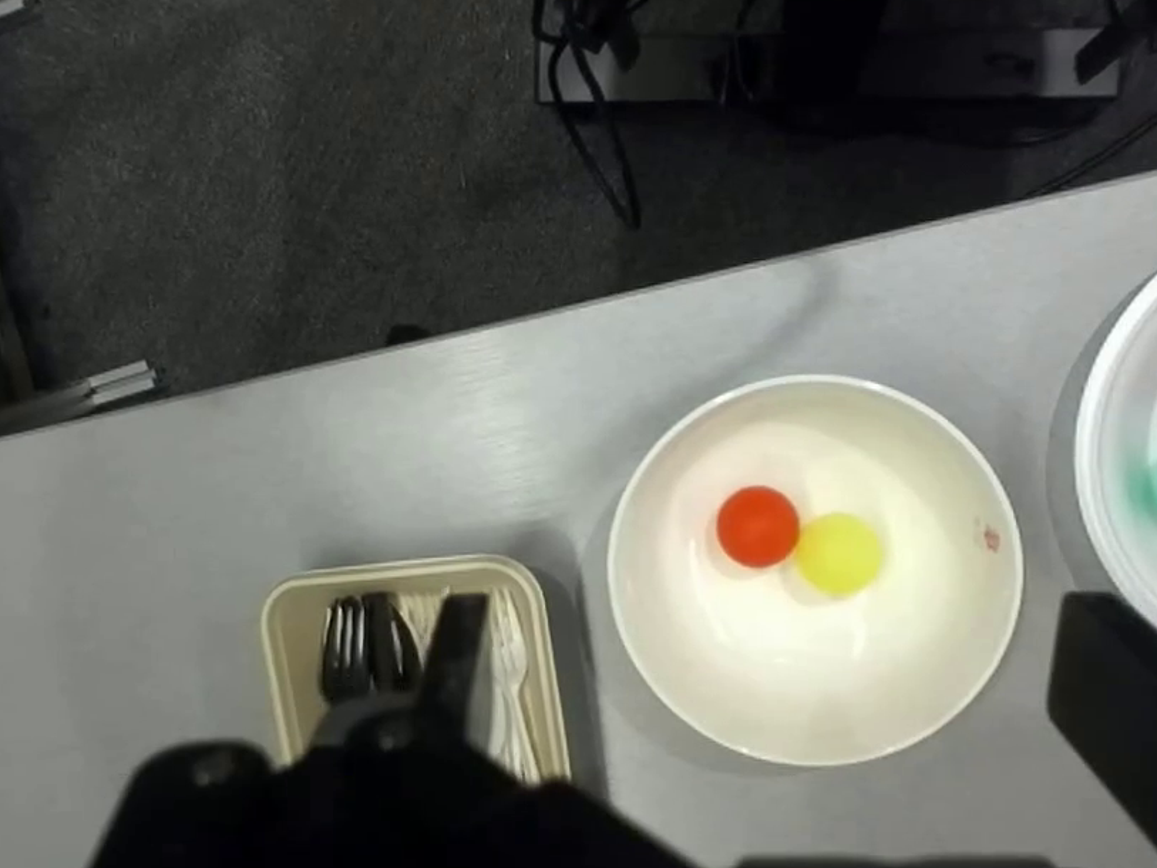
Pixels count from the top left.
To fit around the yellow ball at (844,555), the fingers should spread 1.6 inches.
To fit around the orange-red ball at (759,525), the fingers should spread 1.6 inches.
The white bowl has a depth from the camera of 19.8 inches.
